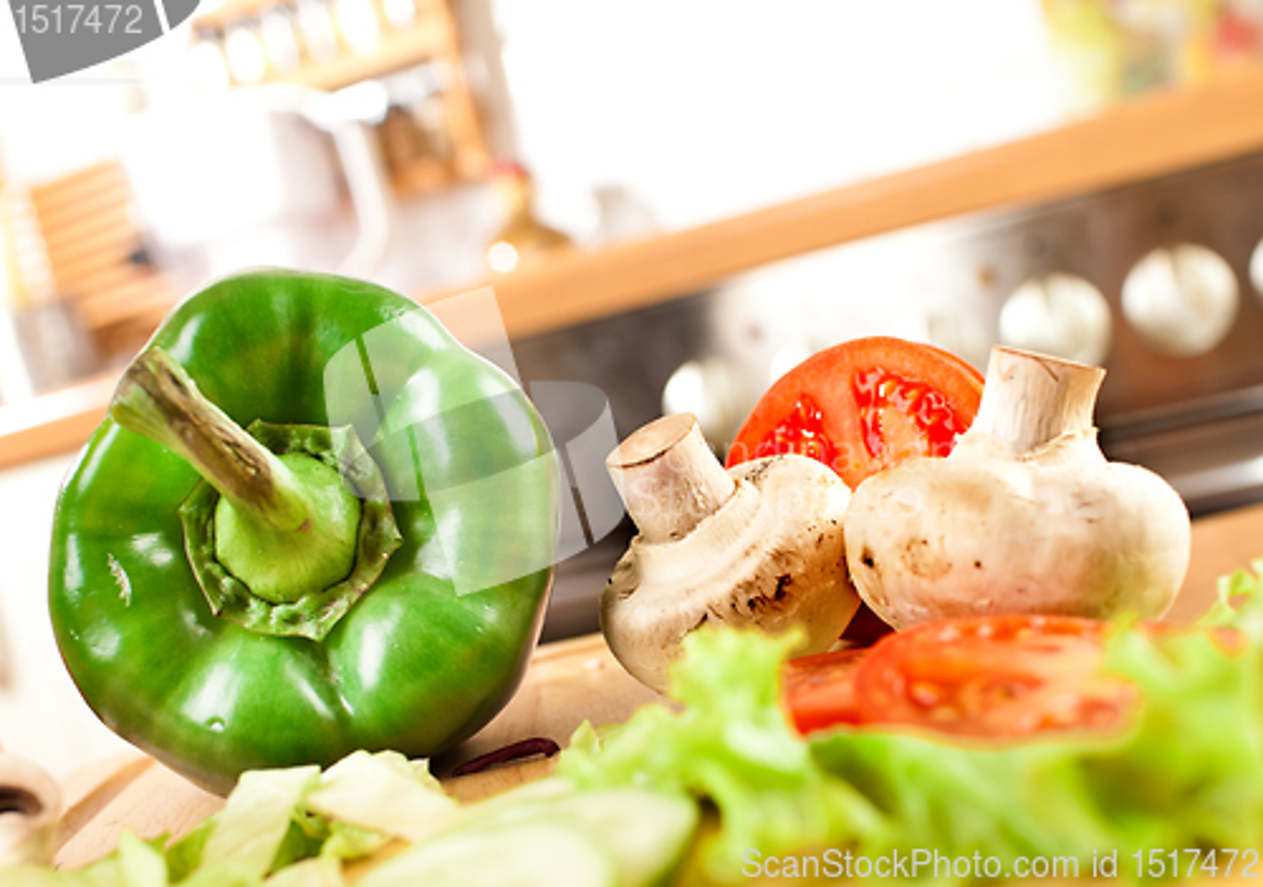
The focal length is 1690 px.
(1) Could you tell me whether the white button mushroom at <1019, 514> would fit into a gap 3 cm wide? (Y/N)
Solution: N
(2) I'm trying to figure out if the red tomato slice at <993, 678> or the bell pepper stem at <208, 440> is closer to the camera. Which?
Solution: the red tomato slice
(3) In the real world, how wide is the green bell pepper?
Solution: 9.2 cm
